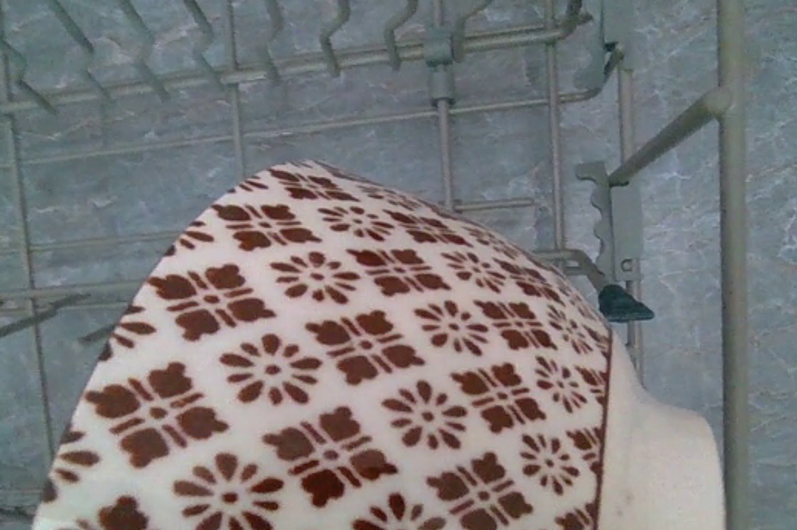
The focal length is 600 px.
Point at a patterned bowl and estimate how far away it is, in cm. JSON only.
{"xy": [367, 476], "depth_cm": 5.6}
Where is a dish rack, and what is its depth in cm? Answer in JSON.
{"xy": [162, 56], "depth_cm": 29.8}
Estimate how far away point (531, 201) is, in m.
0.277
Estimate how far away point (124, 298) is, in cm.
31.1
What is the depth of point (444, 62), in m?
0.238
